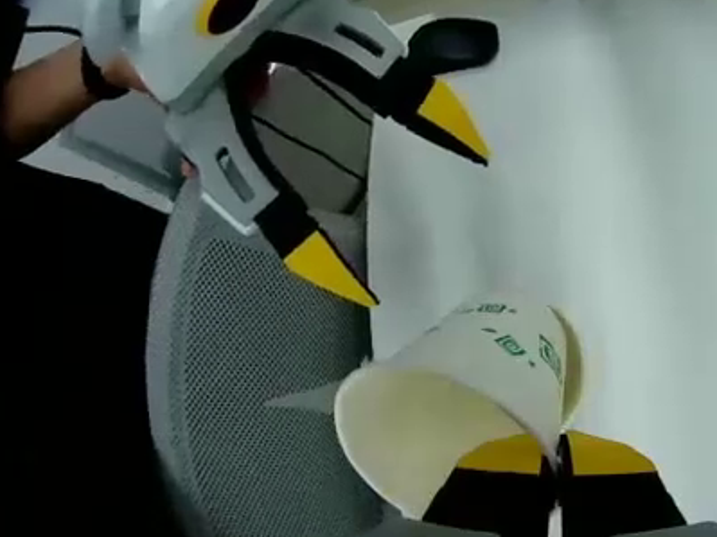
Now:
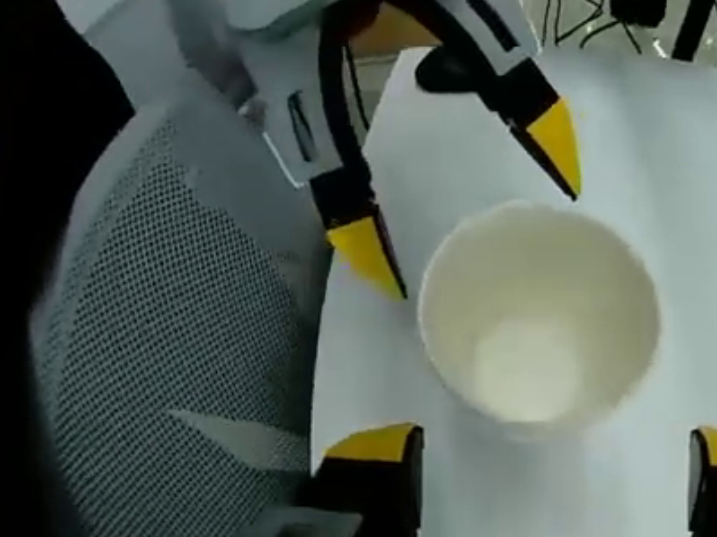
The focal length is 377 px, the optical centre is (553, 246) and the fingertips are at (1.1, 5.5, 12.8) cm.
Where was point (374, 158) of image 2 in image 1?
[373, 156]
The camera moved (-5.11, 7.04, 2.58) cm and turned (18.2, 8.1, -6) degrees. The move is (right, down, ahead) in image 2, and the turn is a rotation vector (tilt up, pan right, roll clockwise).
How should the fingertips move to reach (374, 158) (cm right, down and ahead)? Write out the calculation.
Same point in image 1: (373, 156)
Lens distortion: noticeable, but triangulation still works here
Corrected for the turn = (373, 156) rotated by (-18.2, -8.1, 6) degrees = (315, 253)
Disparity in y = 253 - 158 = 95 px
Pixels from centre = 253 - 246 = 7 px
Depth = (focal length · move down - pixels from centre · move ahead) / disparity = (377 · 7.04 - 7 · 2.58) / 95 = (2654.08 - 18.06) / 95 = 2636.02 / 95 = 27.7 cm
Right of the camera ≈ -14.6 cm
Down from the camera ≈ -7.2 cm
Offset = (right, down, depth) - fingertips = (-14.6, -7.2, 27.7) - (1.1, 5.5, 12.8) = (-15.7, -12.7, 14.9) cm
Between the fingers? no
